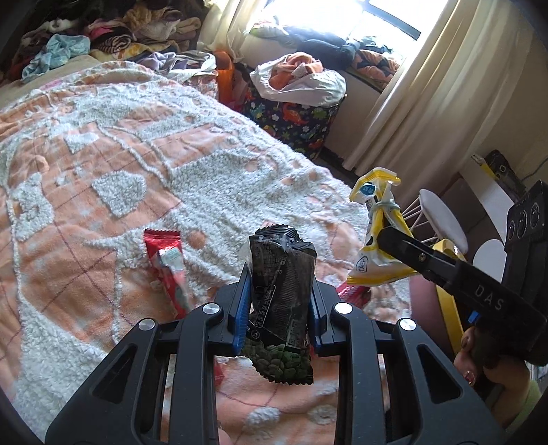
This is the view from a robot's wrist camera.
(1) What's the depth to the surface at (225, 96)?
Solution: 128 centimeters or so.
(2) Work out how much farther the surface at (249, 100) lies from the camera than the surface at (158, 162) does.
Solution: The surface at (249, 100) is farther by 85 centimeters.
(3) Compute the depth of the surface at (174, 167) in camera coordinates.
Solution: About 20 centimeters from the camera.
